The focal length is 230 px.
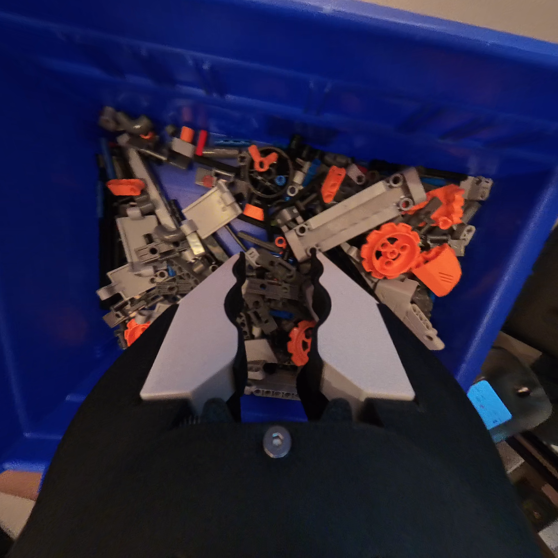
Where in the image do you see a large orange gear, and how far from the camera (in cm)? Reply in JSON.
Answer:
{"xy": [389, 252], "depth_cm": 16.0}

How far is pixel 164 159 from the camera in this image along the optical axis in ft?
0.49

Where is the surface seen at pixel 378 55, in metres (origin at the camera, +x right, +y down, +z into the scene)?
(0.032, -0.070, 0.074)

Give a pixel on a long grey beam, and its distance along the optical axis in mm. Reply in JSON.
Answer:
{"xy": [350, 217], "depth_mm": 155}

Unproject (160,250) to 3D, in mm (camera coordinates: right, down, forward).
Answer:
(-85, -20, 168)

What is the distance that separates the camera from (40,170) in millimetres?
123

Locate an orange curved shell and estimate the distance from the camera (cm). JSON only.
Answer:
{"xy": [441, 273], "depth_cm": 16.0}

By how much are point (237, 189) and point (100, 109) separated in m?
0.09

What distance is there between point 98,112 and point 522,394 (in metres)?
0.39

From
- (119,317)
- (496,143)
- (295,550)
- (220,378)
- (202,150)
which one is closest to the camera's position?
(295,550)

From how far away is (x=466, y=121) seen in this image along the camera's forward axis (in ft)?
0.33

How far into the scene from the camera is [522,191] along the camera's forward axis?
0.458ft

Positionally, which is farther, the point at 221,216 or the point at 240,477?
the point at 221,216

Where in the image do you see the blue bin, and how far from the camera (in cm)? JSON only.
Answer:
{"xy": [271, 75], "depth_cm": 9.0}

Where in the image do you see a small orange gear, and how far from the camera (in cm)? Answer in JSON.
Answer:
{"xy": [299, 342], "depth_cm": 17.9}

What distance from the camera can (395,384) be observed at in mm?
64

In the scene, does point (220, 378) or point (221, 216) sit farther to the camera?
point (221, 216)

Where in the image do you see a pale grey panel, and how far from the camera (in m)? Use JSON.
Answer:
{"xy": [212, 209], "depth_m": 0.164}

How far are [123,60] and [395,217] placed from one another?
0.16 m

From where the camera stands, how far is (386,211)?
0.15 metres

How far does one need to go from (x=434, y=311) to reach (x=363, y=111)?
0.16 metres

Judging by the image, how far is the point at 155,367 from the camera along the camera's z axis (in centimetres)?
6.9

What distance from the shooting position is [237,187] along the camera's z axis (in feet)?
0.55
